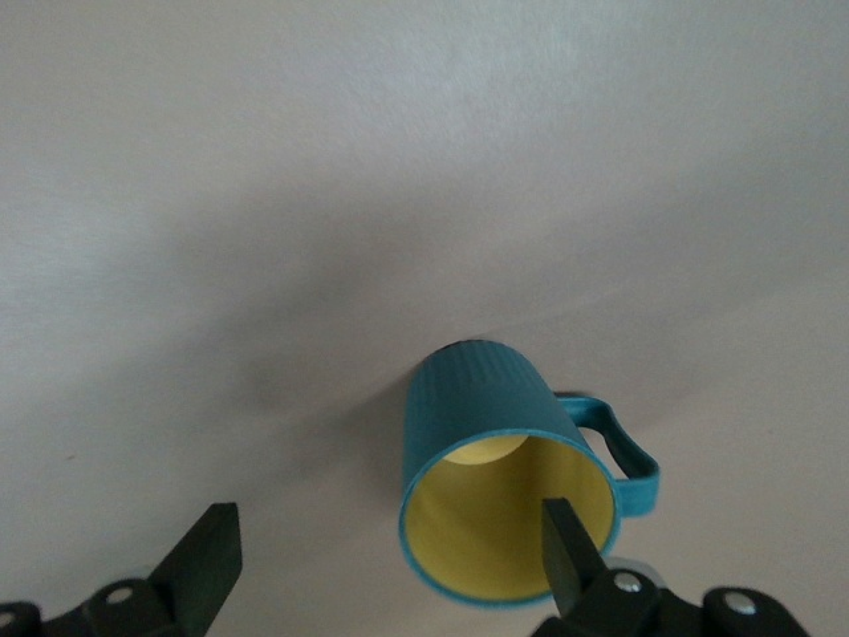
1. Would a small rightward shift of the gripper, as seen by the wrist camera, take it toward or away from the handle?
Toward.
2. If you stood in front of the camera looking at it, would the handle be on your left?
Yes.
